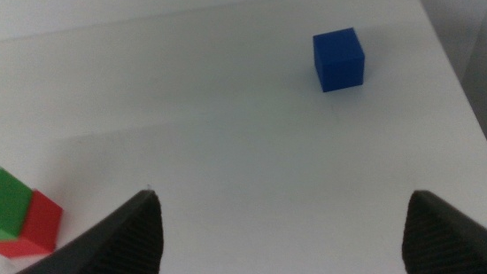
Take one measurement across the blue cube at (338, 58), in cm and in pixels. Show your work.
Real size ≈ 7.0 cm
Endpoints: (333, 32), (345, 87)
Apparent size = √((345 - 333)² + (87 - 32)²) = 56 px
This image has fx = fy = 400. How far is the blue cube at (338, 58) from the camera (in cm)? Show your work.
Distance from the camera = focal length · real size / apparent size = 400 · 7.0 / 56 = 50.0 cm
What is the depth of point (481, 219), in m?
0.39
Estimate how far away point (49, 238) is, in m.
0.42
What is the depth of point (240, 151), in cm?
47.2
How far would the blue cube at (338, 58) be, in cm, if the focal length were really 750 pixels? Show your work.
Distance from the camera = focal length · real size / apparent size = 750 · 7.0 / 56 = 93.8 cm
